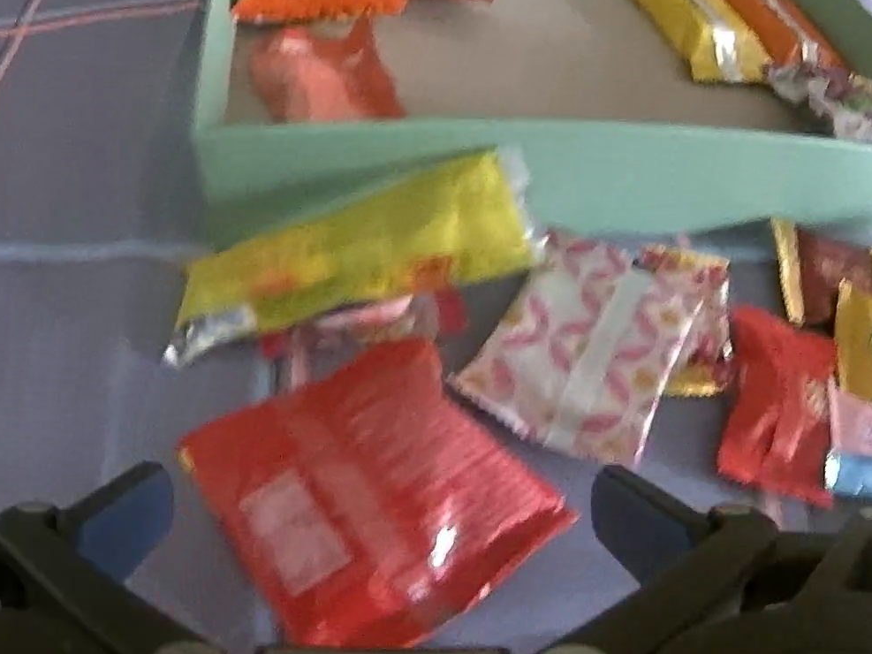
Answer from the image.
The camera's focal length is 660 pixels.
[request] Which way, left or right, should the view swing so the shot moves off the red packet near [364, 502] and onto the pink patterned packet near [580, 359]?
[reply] Right
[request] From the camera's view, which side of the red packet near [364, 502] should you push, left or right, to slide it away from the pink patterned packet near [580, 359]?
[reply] Right
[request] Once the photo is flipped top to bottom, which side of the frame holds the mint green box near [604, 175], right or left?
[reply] Right
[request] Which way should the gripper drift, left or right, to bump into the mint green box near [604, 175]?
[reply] Right
